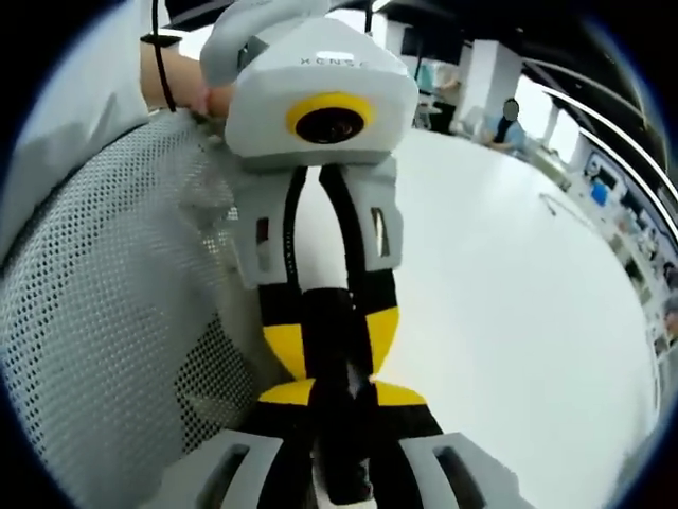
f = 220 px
distant one of point column 473, row 161, point column 379, row 318	point column 473, row 161
measured depth of point column 242, row 140 (centimeters)	6
farther from lens, point column 430, row 155 or point column 425, row 285	point column 430, row 155
